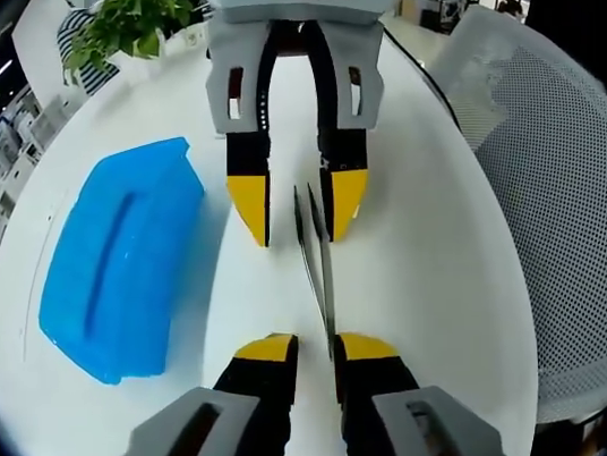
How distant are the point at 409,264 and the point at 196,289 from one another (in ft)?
0.462

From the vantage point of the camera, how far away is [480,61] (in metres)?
0.187

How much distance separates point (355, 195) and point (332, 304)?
0.209 ft

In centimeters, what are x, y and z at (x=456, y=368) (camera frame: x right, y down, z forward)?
(8.9, 8.3, 10.1)

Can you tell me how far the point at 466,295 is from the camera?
0.404 feet

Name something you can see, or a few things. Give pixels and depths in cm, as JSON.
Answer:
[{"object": "container", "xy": [116, 260], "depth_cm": 16.3}]

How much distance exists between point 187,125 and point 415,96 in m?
0.286

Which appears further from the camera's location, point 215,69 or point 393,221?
point 393,221

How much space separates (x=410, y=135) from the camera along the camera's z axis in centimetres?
20.1

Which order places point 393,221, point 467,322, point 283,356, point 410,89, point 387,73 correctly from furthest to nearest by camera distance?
point 387,73 → point 410,89 → point 393,221 → point 467,322 → point 283,356

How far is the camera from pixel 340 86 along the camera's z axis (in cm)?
9.9

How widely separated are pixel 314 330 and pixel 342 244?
57 mm

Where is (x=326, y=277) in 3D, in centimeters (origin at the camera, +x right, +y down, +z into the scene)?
(1.4, 3.0, 14.3)

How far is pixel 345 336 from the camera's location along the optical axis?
4.06 inches

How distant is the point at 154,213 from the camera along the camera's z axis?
124 millimetres

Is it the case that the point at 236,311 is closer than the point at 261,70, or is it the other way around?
the point at 261,70

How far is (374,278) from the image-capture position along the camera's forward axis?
0.139 meters

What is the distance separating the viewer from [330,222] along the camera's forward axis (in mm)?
141
